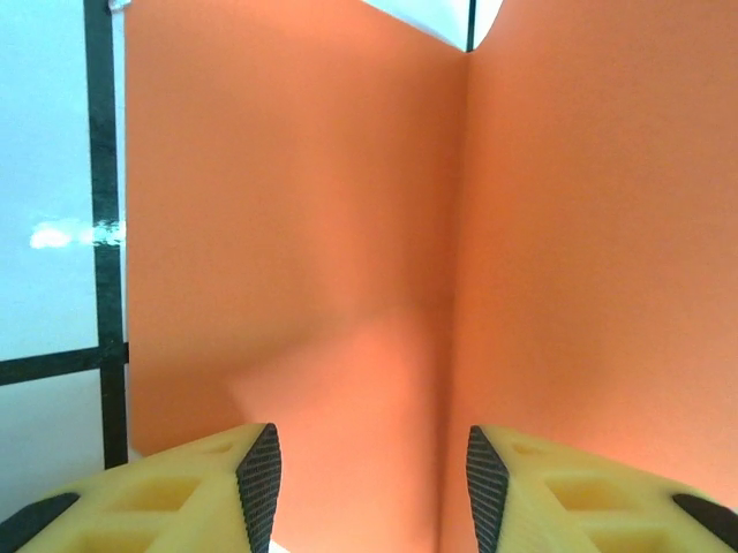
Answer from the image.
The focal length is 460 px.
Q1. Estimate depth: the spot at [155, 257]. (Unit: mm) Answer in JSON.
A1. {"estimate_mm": 83}

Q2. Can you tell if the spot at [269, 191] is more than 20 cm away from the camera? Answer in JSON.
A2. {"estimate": false}

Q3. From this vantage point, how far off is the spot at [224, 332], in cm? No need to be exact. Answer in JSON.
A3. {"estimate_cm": 9}

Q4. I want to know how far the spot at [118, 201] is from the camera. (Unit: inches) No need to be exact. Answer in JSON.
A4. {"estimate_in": 3}

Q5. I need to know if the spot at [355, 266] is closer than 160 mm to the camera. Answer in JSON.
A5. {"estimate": true}

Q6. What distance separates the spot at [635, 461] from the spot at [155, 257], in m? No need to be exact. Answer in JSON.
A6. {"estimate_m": 0.10}

